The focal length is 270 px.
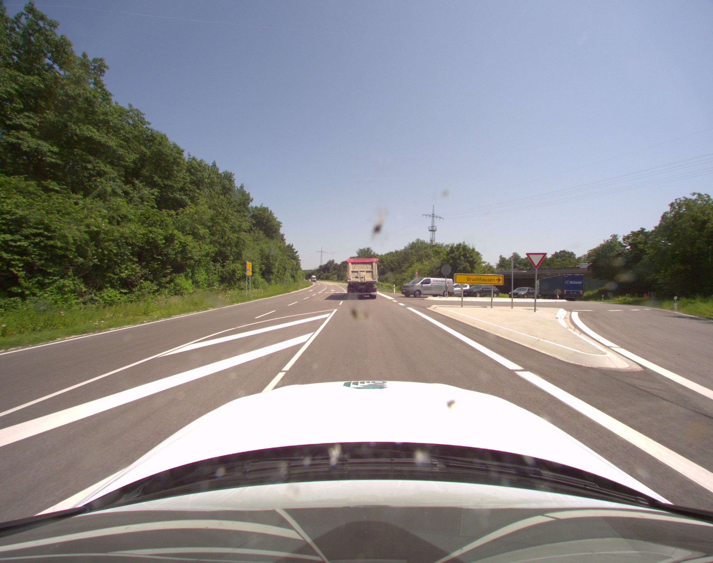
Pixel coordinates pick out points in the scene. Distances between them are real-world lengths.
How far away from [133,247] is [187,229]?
9.13 meters

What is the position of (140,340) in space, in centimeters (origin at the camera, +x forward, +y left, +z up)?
(739, 611, -165)

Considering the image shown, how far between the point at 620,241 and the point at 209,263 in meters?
67.4

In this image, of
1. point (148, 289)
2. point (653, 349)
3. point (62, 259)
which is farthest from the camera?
point (148, 289)

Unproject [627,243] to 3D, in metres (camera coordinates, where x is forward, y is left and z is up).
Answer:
(51.52, -51.28, 6.98)

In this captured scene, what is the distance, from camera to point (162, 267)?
63.5 ft

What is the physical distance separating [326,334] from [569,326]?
25.6 ft

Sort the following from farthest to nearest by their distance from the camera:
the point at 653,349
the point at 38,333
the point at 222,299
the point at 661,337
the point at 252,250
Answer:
the point at 252,250 → the point at 222,299 → the point at 38,333 → the point at 661,337 → the point at 653,349

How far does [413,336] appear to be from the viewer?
720 centimetres

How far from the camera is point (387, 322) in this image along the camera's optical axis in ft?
31.5

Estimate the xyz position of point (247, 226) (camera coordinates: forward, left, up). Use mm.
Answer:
(28411, 12147, 5668)

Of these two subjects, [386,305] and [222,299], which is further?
[222,299]

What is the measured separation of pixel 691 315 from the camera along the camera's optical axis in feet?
49.6

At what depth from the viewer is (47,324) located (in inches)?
374

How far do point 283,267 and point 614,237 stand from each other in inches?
2550

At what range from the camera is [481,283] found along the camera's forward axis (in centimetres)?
1338

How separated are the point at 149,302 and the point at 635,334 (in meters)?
20.1

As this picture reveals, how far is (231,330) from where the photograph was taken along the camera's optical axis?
8.64 metres

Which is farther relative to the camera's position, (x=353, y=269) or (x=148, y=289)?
(x=353, y=269)

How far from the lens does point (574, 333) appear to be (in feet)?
22.4

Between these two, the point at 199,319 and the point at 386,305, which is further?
the point at 386,305

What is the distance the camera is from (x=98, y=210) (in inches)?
537

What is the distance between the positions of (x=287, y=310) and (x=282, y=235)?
2420 inches
